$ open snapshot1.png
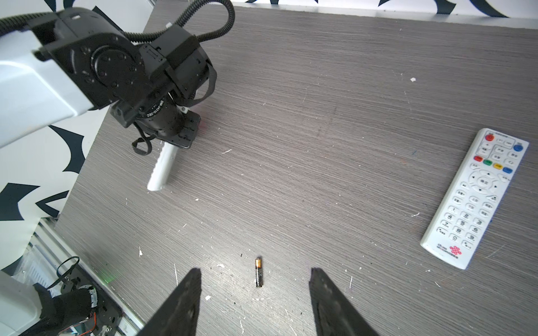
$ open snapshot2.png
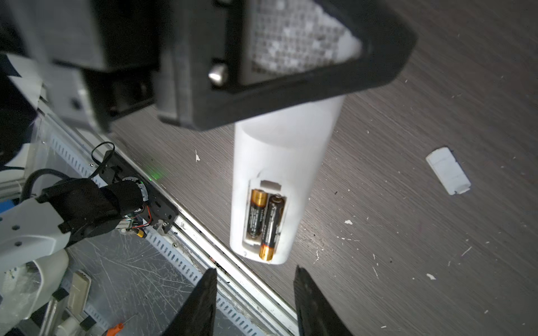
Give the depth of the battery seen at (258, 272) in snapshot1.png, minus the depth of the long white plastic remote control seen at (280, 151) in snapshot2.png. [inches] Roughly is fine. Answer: 9 inches.
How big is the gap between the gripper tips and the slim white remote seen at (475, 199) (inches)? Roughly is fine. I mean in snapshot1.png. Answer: 13 inches.
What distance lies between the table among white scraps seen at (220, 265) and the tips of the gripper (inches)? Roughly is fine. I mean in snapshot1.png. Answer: 12 inches.
